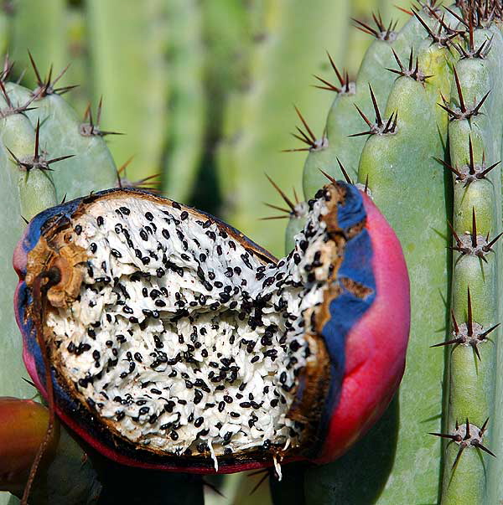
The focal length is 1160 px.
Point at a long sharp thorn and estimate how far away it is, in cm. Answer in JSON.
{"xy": [469, 316], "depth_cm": 18.2}
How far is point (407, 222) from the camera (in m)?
0.195
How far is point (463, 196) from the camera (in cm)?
18.6
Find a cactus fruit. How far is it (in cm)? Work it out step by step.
Position in the image: (192, 325)
Edges: (18, 315), (403, 342)
Apparent size = √((403 − 18)² + (342 − 315)²) = 386 px
Actual size ≈ 5.9 cm
Depth = focal length × actual size ÷ apparent size = 1160 × 5.9 ÷ 386 = 17.7 cm
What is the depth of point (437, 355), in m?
0.195
